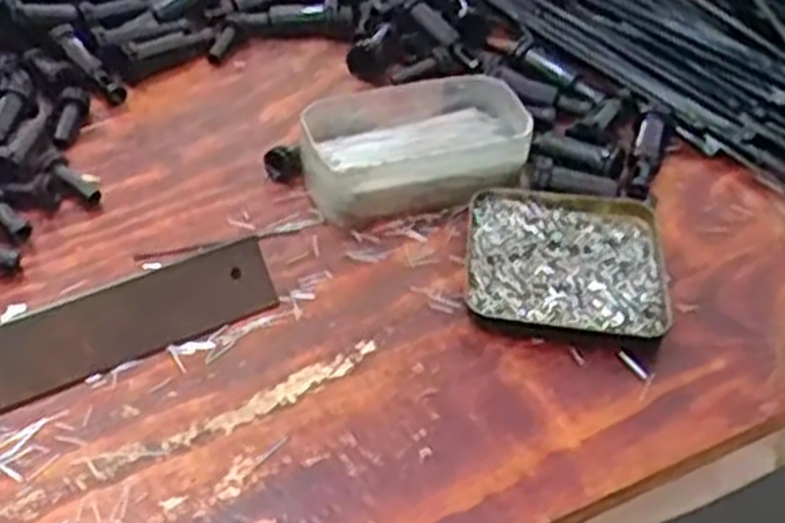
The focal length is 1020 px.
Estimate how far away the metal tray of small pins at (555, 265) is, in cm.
50.0
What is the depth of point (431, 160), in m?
0.534
